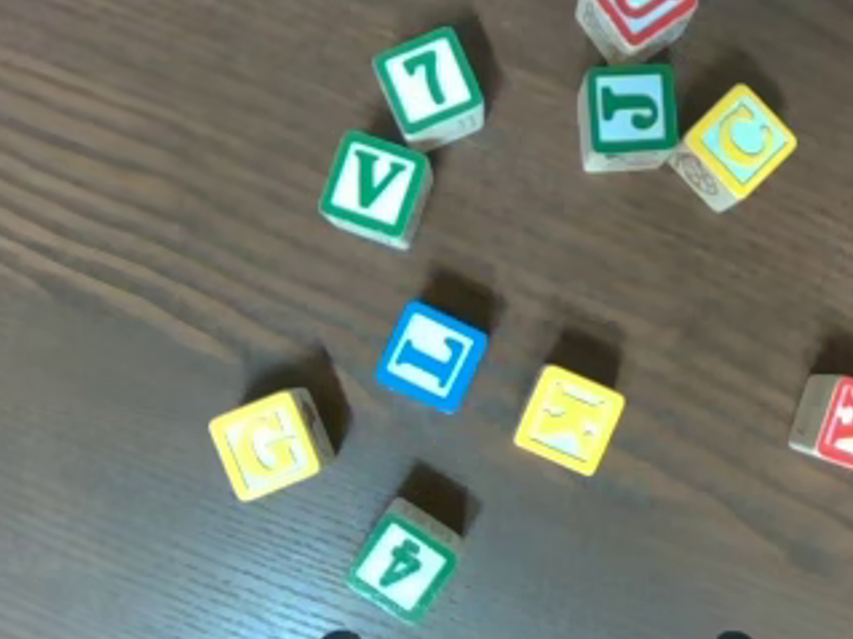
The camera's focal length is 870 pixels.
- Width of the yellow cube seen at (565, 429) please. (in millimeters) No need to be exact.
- 30mm
